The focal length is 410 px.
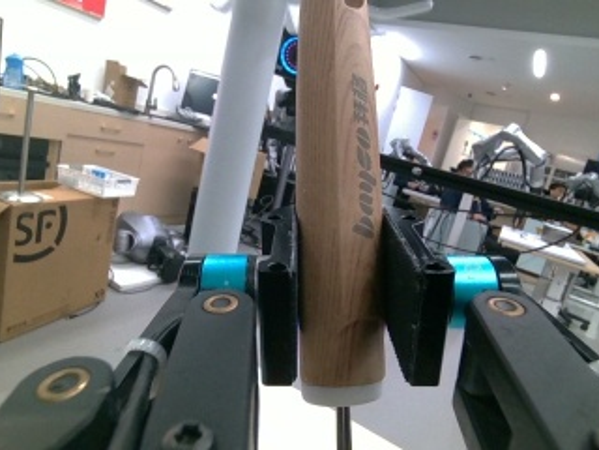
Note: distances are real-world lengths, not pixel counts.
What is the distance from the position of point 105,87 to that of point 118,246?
4.414ft

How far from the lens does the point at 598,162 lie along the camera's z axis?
488.3 cm

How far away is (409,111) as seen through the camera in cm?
551.6

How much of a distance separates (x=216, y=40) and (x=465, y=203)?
8.671 ft

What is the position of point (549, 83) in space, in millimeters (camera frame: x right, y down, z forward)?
(3042, -1722, 4909)

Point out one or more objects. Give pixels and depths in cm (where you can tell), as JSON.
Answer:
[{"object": "wooden handle", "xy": [339, 214]}, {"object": "white pole", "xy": [236, 122], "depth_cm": 16.1}]

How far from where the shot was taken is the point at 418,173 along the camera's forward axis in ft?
3.251

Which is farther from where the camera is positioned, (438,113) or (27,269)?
(438,113)

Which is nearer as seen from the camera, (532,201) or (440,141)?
(532,201)

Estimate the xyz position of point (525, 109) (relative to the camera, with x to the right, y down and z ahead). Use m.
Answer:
(2.839, -1.451, 5.086)

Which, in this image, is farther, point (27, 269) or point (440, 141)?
point (440, 141)

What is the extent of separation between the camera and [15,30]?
2311mm

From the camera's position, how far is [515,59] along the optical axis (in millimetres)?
4992

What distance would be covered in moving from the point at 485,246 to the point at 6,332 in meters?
3.129

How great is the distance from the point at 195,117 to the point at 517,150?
2.443 m

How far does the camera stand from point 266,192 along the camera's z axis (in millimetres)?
3878

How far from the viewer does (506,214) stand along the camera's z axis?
314.9 centimetres

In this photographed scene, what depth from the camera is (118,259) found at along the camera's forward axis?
2.258 m
